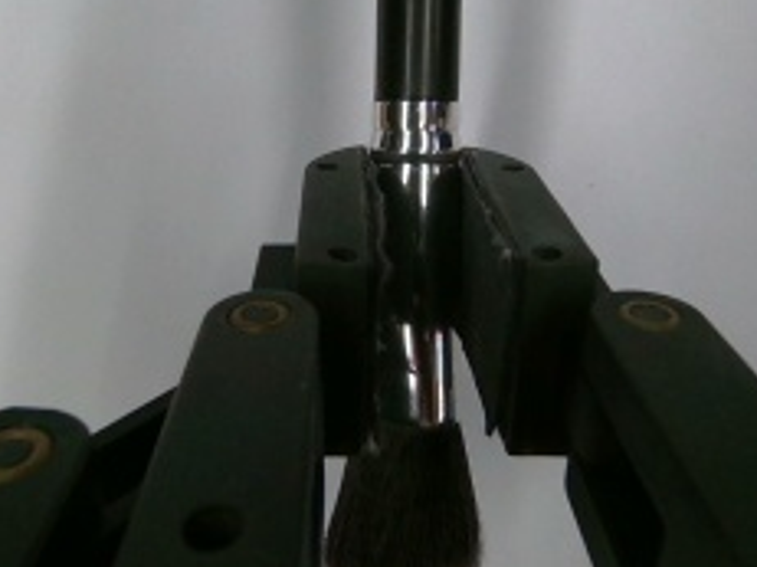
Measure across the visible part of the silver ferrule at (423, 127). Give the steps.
Real size ≈ 1.0 cm
Edges: (375, 127), (453, 127)
Size in the image = 453 - 375 = 78 px
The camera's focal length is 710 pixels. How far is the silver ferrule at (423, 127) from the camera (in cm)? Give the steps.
Distance from the camera = focal length × real size / size in the image = 710 × 1.0 / 78 = 9.1 cm
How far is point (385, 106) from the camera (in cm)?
9.1
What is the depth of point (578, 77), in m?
0.149
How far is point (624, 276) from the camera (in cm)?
15.0
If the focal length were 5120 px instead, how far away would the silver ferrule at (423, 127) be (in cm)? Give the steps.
Distance from the camera = focal length × real size / size in the image = 5120 × 1.0 / 78 = 65.6 cm
